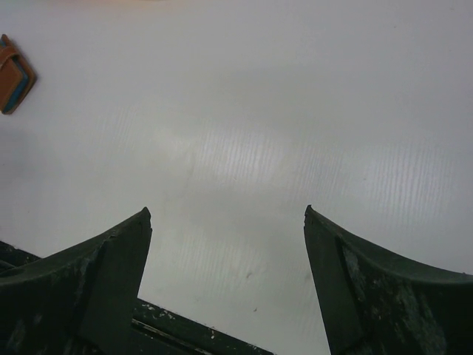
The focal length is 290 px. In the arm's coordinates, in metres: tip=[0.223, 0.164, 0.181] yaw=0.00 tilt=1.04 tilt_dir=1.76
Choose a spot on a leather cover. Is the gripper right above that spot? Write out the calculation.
Leather cover: pixel (17, 74)
Spot straight below the gripper: (279, 218)
Gap right in the picture: about -0.367 m
Gap up in the picture: about 0.208 m
Picture right, in the arm's axes = (cos(yaw), sin(yaw)) = (cos(0.00), sin(0.00)) = (1.000, 0.000)
Picture up, in the arm's axes = (-sin(yaw), cos(yaw)) = (0.000, 1.000)
Move = gap right * picture right + gap up * picture up = -0.367 * (1.000, 0.000) + 0.208 * (0.000, 1.000) = (-0.367, 0.208) m
Target = tip + move = (0.223, 0.164) + (-0.367, 0.208) = (-0.144, 0.372) m
Distance to move = sqrt((-0.367)^2 + 0.208^2) = 0.422 m
Lined up (within 0.02 m)? 0.422 >= 0.02, so no
